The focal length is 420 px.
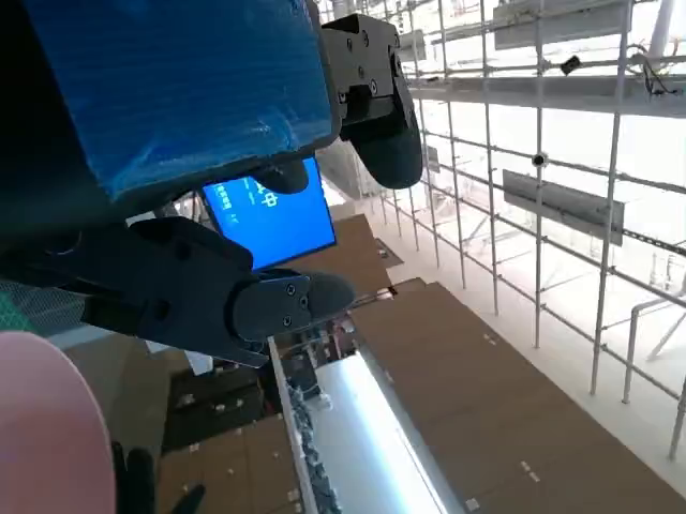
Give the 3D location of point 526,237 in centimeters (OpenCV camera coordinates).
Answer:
(151.0, -18.3, 341.5)

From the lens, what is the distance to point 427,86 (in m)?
3.986

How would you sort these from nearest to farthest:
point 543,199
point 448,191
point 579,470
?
point 579,470 → point 543,199 → point 448,191

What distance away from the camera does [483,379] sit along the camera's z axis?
2.605 meters

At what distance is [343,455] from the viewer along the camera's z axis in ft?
8.768

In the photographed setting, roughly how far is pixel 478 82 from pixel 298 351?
2.638 meters

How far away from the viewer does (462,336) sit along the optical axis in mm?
3001

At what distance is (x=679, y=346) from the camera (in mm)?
2494

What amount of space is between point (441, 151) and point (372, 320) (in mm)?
1982

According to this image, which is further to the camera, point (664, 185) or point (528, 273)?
point (528, 273)

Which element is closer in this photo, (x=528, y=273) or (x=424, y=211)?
(x=528, y=273)

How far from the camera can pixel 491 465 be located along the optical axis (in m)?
2.100

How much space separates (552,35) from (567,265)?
1546 millimetres

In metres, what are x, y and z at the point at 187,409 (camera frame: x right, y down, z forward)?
(-1.120, 1.088, 3.028)

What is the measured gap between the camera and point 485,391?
252.6 centimetres

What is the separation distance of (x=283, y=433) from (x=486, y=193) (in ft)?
8.529

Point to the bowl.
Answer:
(43, 429)

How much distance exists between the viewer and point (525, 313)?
346.1cm
